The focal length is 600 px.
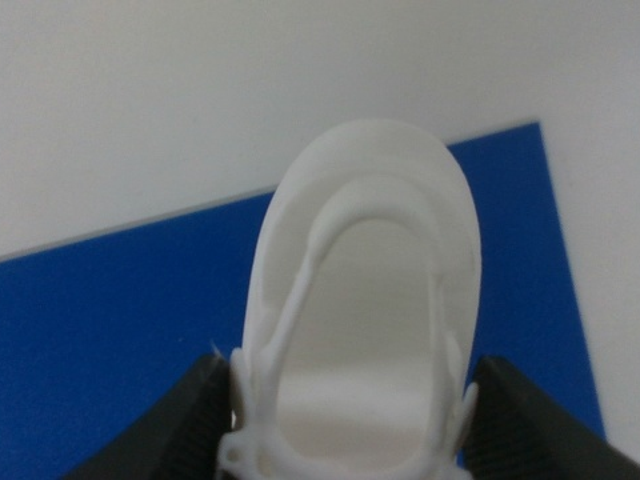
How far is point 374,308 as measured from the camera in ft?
0.437

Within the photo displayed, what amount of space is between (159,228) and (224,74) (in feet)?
0.164

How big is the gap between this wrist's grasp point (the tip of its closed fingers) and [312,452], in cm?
1.1

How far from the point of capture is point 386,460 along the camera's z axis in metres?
0.124

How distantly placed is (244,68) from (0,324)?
10.7 centimetres

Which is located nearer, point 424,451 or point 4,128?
point 424,451

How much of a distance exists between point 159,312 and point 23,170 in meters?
0.060

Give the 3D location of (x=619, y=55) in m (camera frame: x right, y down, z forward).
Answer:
(0.084, -0.052, 0.173)

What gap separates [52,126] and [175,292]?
63 millimetres

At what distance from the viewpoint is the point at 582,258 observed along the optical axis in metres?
0.175

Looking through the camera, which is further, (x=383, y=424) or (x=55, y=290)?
(x=55, y=290)

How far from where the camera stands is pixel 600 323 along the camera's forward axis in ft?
0.576

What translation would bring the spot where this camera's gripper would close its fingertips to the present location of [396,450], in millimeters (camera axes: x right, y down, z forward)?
(11, 10, 4)

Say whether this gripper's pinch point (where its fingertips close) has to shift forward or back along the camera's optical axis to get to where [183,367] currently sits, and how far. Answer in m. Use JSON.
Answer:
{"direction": "forward", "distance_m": 0.060}

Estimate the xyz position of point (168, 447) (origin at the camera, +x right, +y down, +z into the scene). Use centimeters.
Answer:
(-2.0, 2.8, 8.0)

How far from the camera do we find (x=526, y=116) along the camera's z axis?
175 mm

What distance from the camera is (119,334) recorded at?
0.589 feet

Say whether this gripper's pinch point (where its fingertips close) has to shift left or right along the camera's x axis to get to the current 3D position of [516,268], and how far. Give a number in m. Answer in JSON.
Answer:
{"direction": "right", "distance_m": 0.052}

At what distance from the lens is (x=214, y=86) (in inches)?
7.03

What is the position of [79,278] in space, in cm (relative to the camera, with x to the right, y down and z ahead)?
(-7.3, 1.1, 18.0)

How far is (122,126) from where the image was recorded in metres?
0.180

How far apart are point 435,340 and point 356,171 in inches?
1.67

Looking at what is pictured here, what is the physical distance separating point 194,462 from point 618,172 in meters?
0.144

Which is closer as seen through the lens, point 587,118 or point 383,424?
point 383,424

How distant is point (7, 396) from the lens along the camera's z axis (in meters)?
0.183
